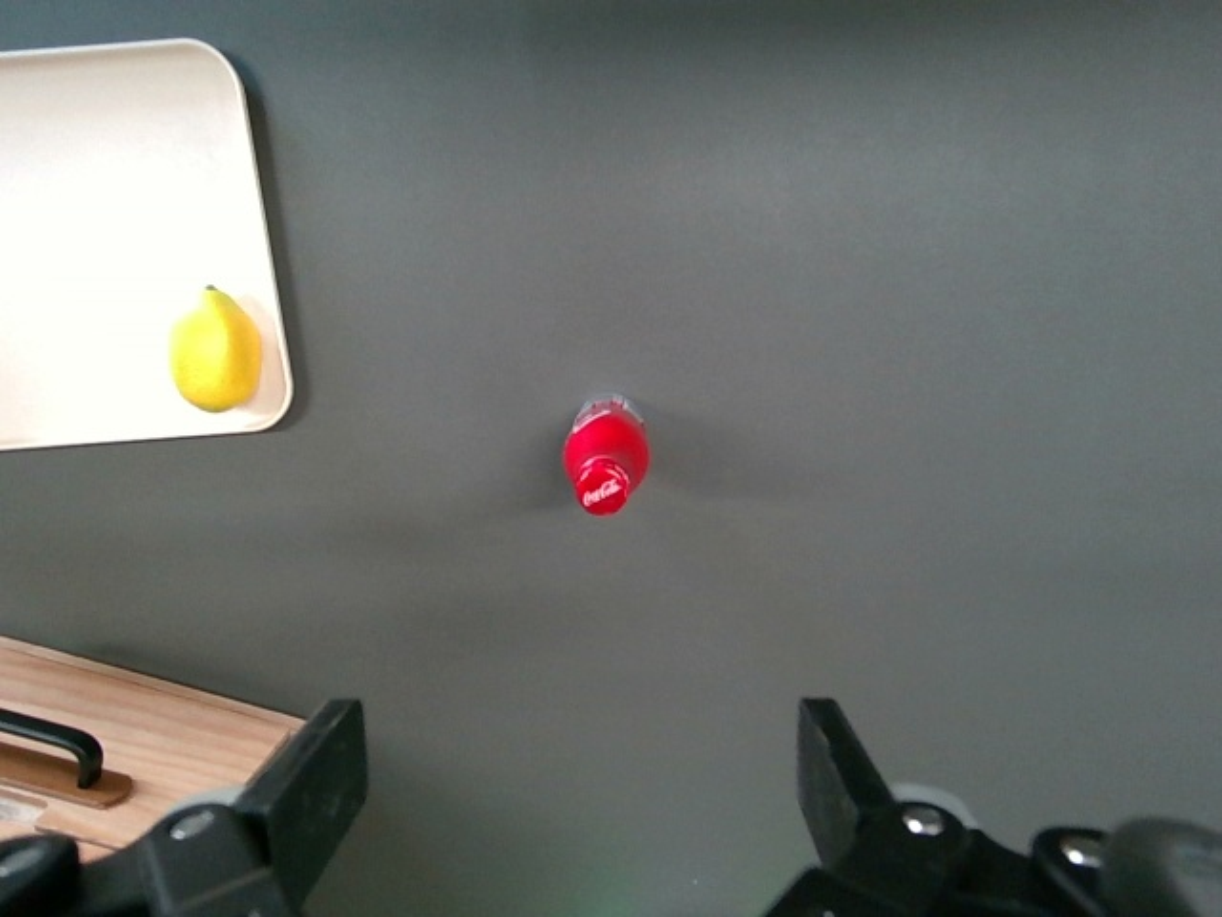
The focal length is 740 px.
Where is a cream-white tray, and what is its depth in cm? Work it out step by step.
Pixel: (128, 172)
Endpoints: (120, 44), (147, 438)
Apparent span = √((147 − 120)² + (438 − 44)²) = 395 px
Physical span ≈ 27.0 cm
Distance = focal length × physical span / apparent span = 740 × 27.0 / 395 = 50.6 cm
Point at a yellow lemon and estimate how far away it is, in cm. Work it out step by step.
Pixel: (214, 339)
Endpoints: (182, 397), (249, 318)
Apparent span = √((249 − 182)² + (397 − 318)²) = 104 px
Physical span ≈ 7.0 cm
Distance = focal length × physical span / apparent span = 740 × 7.0 / 104 = 49.8 cm
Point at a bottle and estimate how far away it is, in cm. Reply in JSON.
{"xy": [604, 447], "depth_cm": 40.0}
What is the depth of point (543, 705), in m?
0.596
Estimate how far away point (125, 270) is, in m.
0.522
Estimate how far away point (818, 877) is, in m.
0.078
